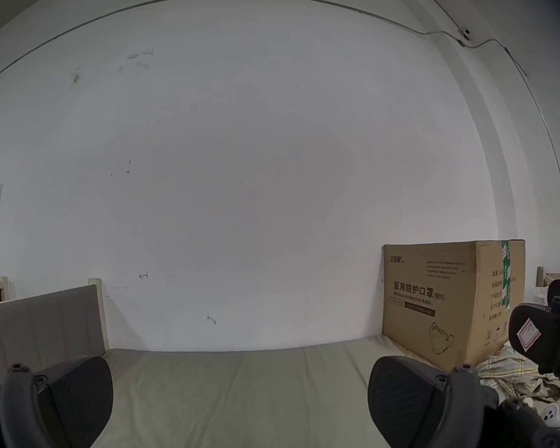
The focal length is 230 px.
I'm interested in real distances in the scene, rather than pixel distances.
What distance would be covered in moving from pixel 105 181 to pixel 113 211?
0.185 metres

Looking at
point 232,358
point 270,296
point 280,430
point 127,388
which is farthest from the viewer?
point 270,296

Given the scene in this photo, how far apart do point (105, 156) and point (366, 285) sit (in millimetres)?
1580

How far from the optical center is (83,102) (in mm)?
985

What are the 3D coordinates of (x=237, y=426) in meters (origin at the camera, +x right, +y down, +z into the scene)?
(-0.090, 0.535, 0.442)

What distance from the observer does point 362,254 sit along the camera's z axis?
45.96 inches

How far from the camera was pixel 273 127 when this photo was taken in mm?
1164

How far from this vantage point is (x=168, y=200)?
3.343 feet

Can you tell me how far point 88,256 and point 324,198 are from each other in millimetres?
1269

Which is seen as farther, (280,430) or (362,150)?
(362,150)

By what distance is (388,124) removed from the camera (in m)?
1.292

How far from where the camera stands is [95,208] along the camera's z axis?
0.937 m

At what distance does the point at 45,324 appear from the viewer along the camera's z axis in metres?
0.452

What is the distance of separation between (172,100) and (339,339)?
1586 millimetres

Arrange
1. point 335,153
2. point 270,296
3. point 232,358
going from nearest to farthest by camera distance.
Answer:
point 232,358
point 270,296
point 335,153

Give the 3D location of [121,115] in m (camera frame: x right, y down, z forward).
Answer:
(-0.875, -0.671, 1.024)

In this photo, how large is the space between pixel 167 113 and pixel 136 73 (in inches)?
17.87

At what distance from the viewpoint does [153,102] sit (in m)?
1.067

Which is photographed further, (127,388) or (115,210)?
(115,210)

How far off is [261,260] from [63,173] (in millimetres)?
1269

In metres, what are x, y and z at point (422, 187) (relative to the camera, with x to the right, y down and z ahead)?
(0.894, -0.249, 1.278)

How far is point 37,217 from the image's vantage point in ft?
2.773

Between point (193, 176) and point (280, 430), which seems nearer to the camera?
point (280, 430)
